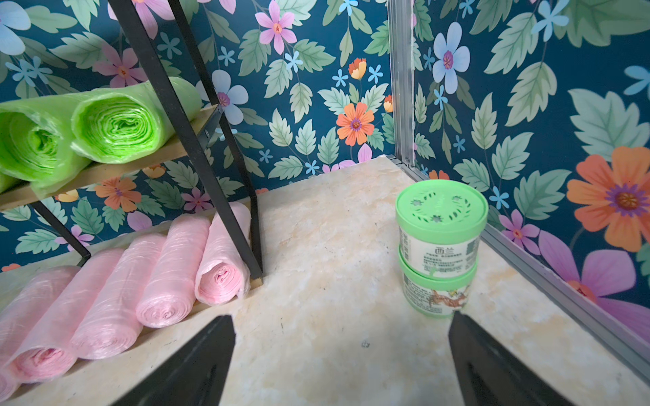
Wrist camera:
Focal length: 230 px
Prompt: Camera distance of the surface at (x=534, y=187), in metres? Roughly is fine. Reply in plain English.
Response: The surface at (x=534, y=187) is at a depth of 0.27 m.

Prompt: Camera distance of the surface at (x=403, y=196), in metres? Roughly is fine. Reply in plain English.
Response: The surface at (x=403, y=196) is at a depth of 0.20 m.

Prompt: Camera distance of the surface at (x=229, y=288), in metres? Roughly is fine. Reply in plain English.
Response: The surface at (x=229, y=288) is at a depth of 0.26 m.

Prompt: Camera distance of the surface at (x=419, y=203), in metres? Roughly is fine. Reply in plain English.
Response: The surface at (x=419, y=203) is at a depth of 0.19 m.

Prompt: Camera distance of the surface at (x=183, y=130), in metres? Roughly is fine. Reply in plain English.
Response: The surface at (x=183, y=130) is at a depth of 0.18 m.

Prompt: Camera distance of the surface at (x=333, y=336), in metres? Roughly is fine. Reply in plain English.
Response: The surface at (x=333, y=336) is at a depth of 0.22 m.

